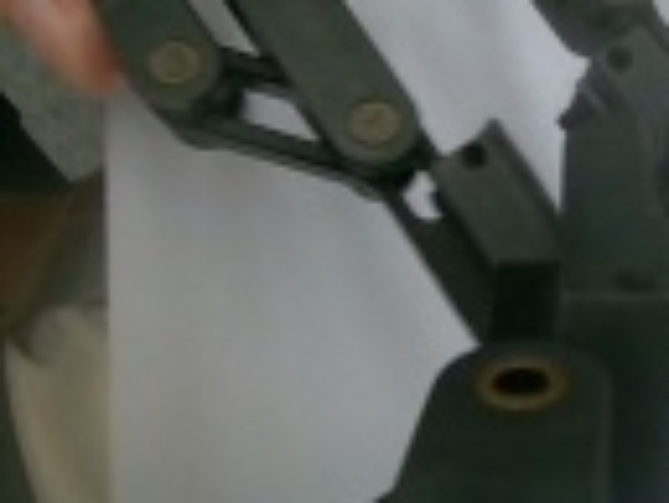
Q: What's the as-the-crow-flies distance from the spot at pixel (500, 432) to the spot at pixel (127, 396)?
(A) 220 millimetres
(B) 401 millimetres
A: (A) 220 millimetres
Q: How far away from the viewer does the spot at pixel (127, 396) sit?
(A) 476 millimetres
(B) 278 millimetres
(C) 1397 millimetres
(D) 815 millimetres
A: (B) 278 millimetres
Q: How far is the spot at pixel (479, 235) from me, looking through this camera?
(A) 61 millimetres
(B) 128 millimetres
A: (B) 128 millimetres
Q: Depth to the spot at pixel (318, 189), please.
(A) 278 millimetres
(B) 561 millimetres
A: (A) 278 millimetres
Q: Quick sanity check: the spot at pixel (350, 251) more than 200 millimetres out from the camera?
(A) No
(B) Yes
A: (B) Yes
